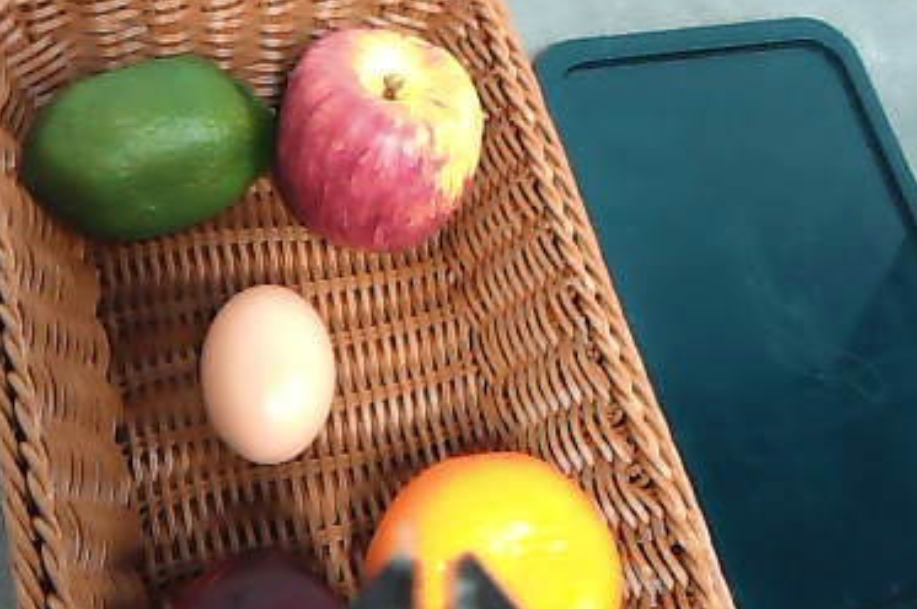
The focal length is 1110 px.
in the frame, does the green fruit at (151,146) sit left or right of the red-yellow apple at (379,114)?
A) right
B) left
Answer: B) left
If you use the green fruit at (151,146) as a reference, is the basket at (485,337) on the left or the right in the photo?
A) left
B) right
Answer: B) right
Is the red-yellow apple too wide to be grasped by fingers that can open only to 9.7 cm?
A) No
B) Yes
Answer: A) No
Is the width of the green fruit at (151,146) under 3 cm?
A) Yes
B) No
Answer: B) No
